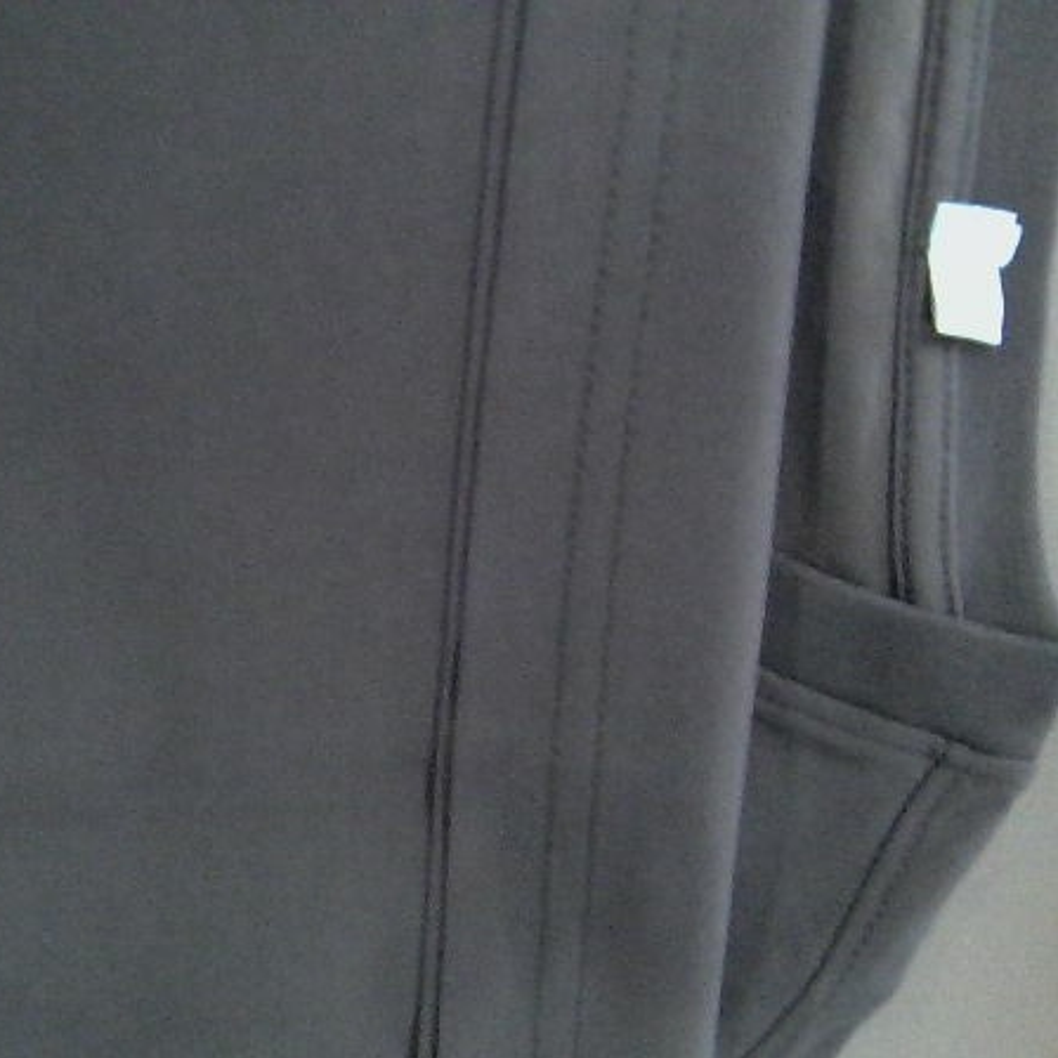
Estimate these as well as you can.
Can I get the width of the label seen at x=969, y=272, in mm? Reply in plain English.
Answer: The label seen at x=969, y=272 measures 12 mm across.
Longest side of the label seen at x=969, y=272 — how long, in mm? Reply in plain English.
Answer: The object referred to as the label seen at x=969, y=272 is roughly 19 mm long.
